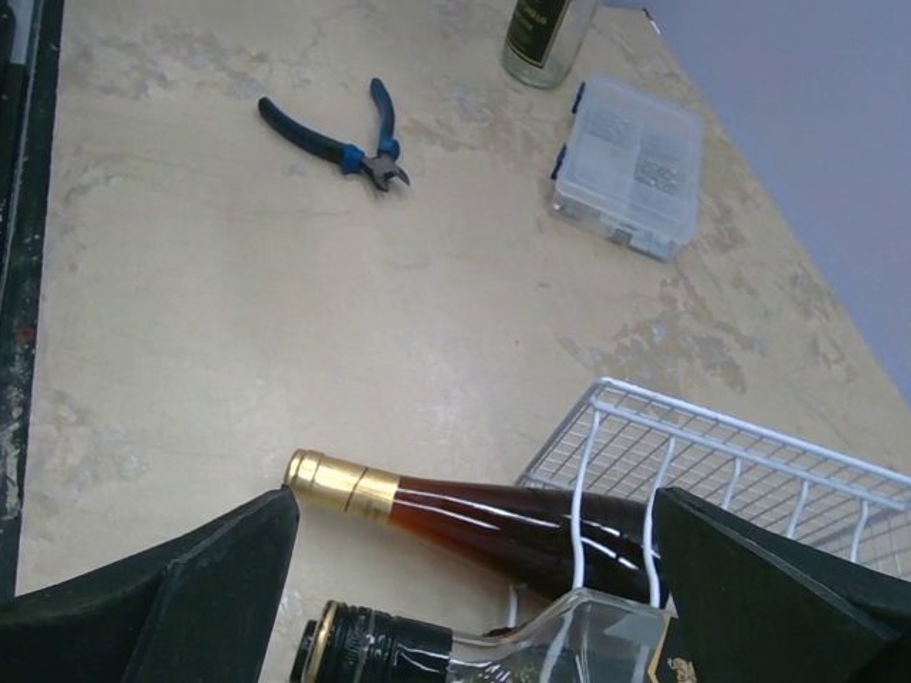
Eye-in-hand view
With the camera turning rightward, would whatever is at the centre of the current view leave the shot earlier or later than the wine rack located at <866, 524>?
Earlier.
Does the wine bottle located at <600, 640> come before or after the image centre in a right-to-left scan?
Before.
